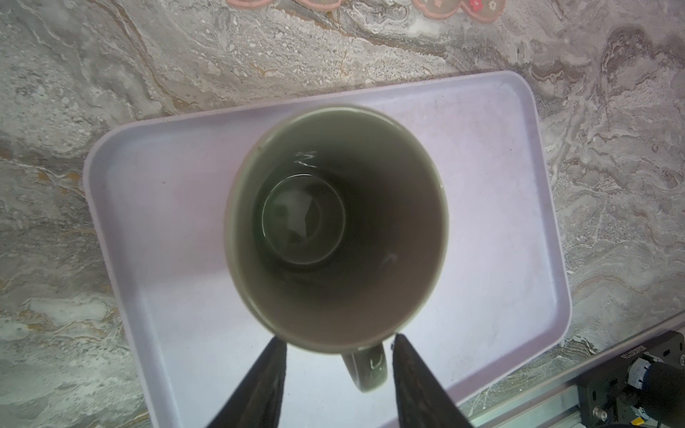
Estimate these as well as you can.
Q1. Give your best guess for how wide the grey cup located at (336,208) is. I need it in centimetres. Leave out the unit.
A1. 7.9

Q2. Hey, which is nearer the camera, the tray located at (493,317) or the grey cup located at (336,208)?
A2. grey cup

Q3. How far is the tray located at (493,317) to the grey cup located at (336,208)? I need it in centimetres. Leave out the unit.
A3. 19.7

